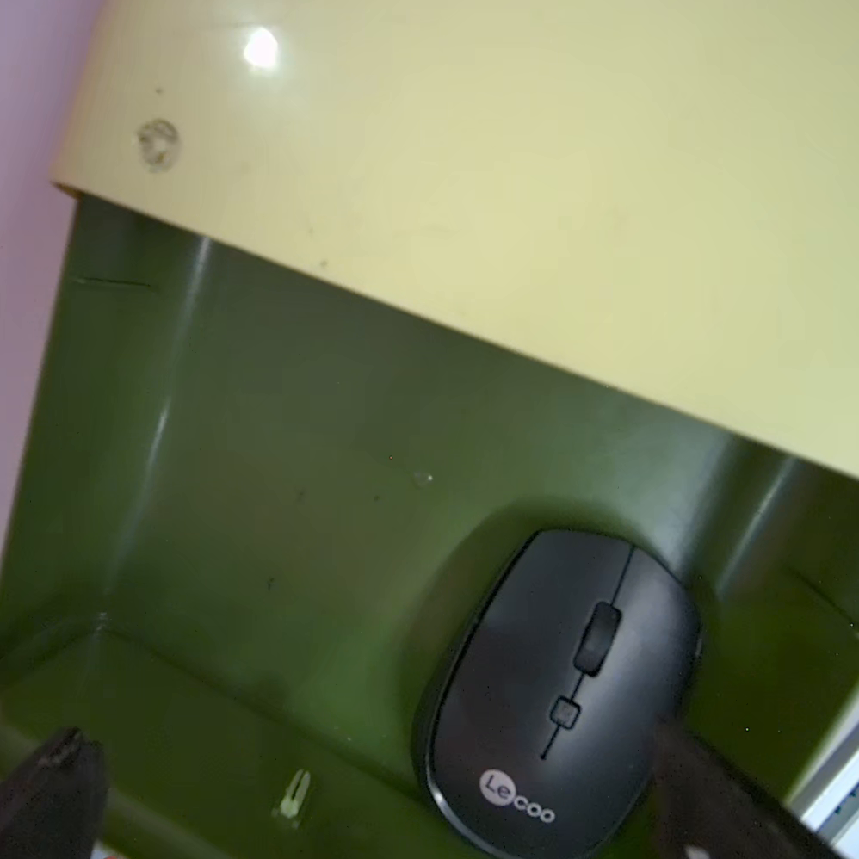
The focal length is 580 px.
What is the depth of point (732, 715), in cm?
14.4
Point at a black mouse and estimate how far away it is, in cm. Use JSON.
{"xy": [563, 677], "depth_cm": 14.9}
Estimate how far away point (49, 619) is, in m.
0.178
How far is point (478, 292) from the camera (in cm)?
10.1
